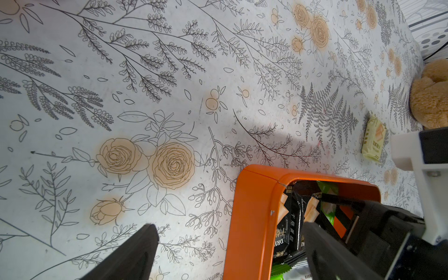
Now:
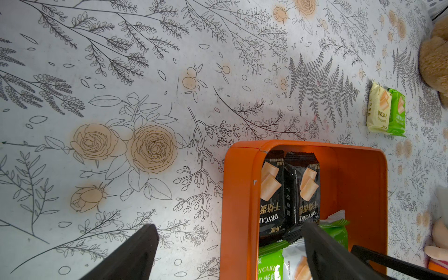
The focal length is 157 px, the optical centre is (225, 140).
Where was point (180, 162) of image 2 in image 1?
[196, 180]
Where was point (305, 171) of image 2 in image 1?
[309, 200]
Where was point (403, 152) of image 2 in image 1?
[390, 179]
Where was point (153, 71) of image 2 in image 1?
[180, 90]
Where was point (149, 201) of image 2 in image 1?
[164, 216]
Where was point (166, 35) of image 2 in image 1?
[195, 56]
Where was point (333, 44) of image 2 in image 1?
[340, 76]
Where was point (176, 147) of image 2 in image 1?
[194, 165]
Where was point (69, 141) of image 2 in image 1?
[95, 153]
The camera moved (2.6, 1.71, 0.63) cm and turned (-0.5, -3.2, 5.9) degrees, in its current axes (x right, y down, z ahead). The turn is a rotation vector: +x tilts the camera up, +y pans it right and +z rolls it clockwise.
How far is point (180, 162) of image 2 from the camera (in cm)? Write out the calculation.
In image 1: (196, 180)
Lens distortion: small
With the camera's turn undone = (196, 180) rotated by (0.5, 3.2, -5.9) degrees = (209, 181)
Disparity in x = 209 - 180 = 29 px
Pixels from centre = 209 - 225 = -16 px
Depth = (focal length · move right - pixels from centre · move ahead) / disparity = (157 · 2.6 - (-16) · 0.63) / 29 = (408.2 - (-10.08)) / 29 = 418.28 / 29 = 14.4 cm
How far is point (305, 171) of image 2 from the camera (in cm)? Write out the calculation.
In image 1: (309, 200)
Lens distortion: small
With the camera's turn undone = (309, 200) rotated by (0.5, 3.2, -5.9) degrees = (326, 191)
Disparity in x = 326 - 305 = 21 px
Pixels from centre = 326 - 225 = 101 px
Depth = (focal length · move right - pixels from centre · move ahead) / disparity = (157 · 2.6 - 101 · 0.63) / 21 = (408.2 - 63.63) / 21 = 344.57 / 21 = 16.4 cm
